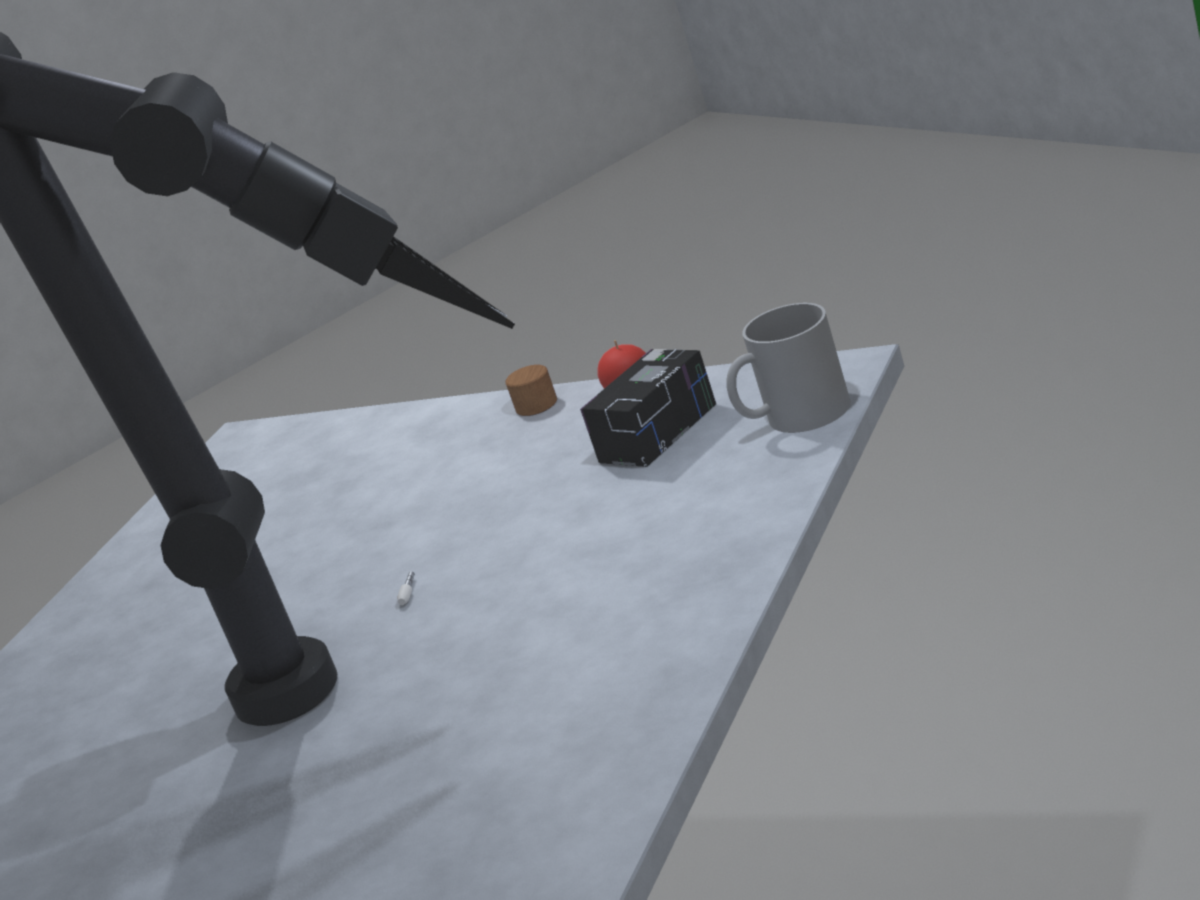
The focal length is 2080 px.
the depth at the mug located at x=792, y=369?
2.07 metres
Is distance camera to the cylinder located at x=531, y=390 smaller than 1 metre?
no
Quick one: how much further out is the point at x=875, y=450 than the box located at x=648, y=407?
1.80 metres
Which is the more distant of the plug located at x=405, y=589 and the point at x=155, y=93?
the plug located at x=405, y=589
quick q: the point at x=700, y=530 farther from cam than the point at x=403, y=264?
yes
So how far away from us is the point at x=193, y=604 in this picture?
2.18 metres
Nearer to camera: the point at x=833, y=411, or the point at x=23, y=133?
the point at x=23, y=133
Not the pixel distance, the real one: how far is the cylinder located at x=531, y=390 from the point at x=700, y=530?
0.41 metres
